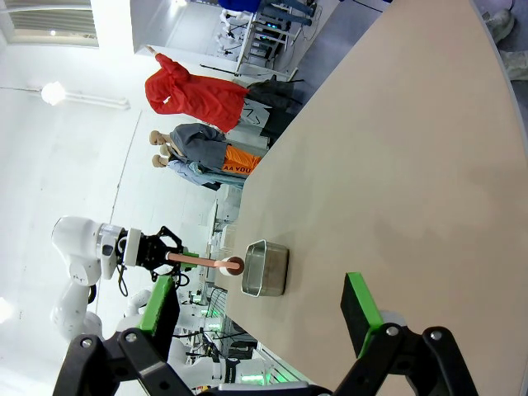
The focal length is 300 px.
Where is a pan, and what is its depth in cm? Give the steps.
Pixel: (266, 267)
Endpoints: (262, 296), (269, 241)
Size in the image = sqrt((269 - 262)^2 + (296 - 241)^2) = 55 px
Real size: about 11.6 cm
Distance from the camera = focal length * real size / size in the image = 300 * 11.6 / 55 = 63.3 cm
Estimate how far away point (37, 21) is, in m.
2.77
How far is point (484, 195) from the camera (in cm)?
20.9
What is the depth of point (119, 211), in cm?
427.2
